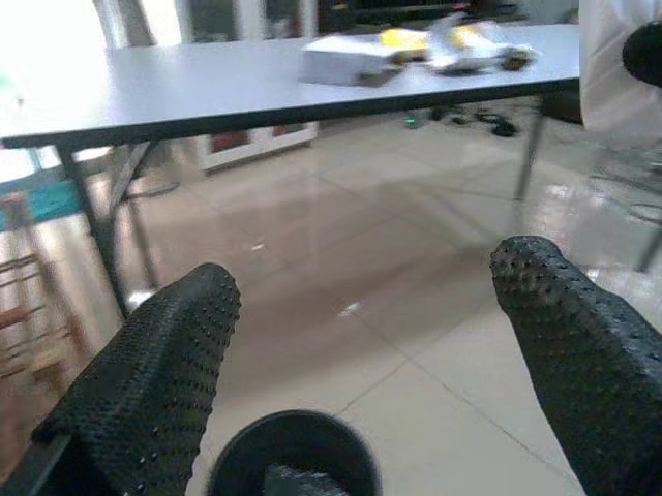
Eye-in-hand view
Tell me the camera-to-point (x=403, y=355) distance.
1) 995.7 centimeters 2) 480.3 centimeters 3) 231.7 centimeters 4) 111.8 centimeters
4

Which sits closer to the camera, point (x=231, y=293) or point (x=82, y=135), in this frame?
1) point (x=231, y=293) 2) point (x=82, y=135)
1

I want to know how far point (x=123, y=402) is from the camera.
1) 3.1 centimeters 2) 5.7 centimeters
2

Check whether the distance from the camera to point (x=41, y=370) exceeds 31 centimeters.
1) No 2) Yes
2

